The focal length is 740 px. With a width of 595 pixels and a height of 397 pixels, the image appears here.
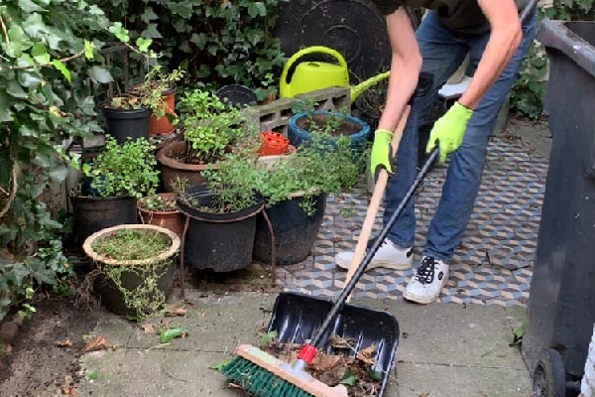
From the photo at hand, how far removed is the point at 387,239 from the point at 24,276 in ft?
5.72

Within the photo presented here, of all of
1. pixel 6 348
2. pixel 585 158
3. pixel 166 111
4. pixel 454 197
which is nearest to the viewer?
pixel 585 158

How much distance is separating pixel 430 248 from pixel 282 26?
2.77 meters

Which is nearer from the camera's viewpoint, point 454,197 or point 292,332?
point 292,332

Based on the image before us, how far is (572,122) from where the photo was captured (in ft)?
7.74

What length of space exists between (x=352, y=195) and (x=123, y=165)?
1481mm

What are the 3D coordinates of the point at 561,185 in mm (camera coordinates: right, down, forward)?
(864, -44, 2428)

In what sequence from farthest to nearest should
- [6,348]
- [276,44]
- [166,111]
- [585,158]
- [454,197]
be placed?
[276,44] → [166,111] → [454,197] → [6,348] → [585,158]

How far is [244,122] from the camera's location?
13.3 ft

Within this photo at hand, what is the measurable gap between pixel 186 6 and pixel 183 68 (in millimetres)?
509

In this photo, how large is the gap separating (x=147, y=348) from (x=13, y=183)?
0.85 metres

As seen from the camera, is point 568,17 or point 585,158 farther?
point 568,17

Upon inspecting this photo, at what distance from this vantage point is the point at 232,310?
3.14 m

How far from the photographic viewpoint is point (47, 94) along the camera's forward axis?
2.07 m

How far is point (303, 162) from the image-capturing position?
3.51 metres

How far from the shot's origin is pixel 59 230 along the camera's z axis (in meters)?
3.31

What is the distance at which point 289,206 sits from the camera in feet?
11.0

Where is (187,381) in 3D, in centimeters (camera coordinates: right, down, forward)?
(-39, 66, 267)

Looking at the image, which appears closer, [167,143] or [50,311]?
[50,311]

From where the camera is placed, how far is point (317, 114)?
4453mm

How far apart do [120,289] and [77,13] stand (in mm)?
1059

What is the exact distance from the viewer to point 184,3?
16.1 ft

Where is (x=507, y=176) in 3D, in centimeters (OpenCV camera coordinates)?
(135, -14, 479)
